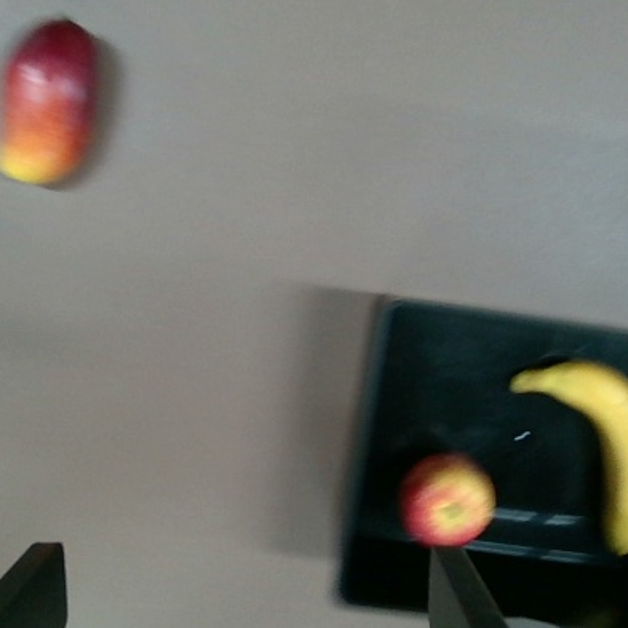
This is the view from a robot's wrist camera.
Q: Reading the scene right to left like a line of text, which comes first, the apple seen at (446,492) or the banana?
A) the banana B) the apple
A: A
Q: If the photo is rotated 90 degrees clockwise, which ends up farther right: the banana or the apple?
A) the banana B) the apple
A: A
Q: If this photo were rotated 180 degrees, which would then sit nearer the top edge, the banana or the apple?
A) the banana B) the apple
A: B
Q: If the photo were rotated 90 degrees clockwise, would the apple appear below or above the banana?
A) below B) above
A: B
